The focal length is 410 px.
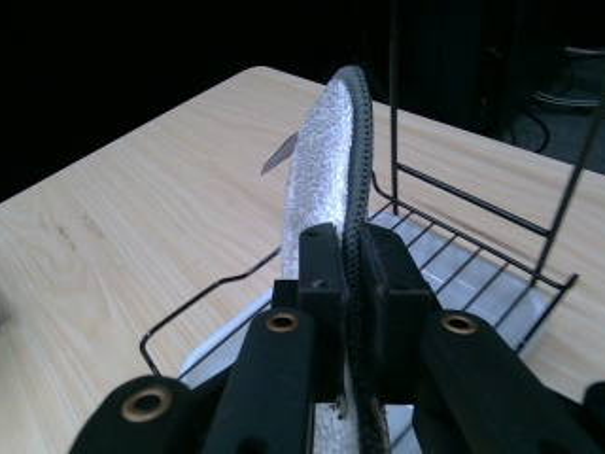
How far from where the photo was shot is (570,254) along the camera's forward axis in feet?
0.893

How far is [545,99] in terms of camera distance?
1428 mm

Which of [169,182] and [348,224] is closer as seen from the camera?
[348,224]

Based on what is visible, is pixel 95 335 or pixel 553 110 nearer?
pixel 95 335

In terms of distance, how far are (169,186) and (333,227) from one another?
0.344 m

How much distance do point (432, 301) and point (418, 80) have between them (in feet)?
4.494

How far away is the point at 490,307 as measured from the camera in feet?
0.754

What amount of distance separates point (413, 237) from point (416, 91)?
3.900 feet

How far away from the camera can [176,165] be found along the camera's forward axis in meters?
0.440

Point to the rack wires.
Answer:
[490, 284]

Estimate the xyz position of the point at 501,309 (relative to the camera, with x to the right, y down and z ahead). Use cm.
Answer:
(11.2, 4.6, 22.8)

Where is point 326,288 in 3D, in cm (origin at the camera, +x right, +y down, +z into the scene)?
(0.4, 1.1, 7.6)

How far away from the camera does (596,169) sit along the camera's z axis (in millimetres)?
1178

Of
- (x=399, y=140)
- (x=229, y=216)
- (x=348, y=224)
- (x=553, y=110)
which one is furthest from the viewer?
(x=553, y=110)

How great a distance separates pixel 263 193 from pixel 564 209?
0.800 ft

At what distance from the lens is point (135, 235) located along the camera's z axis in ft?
1.218

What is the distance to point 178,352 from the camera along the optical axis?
0.279 meters

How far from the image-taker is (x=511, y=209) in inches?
12.16
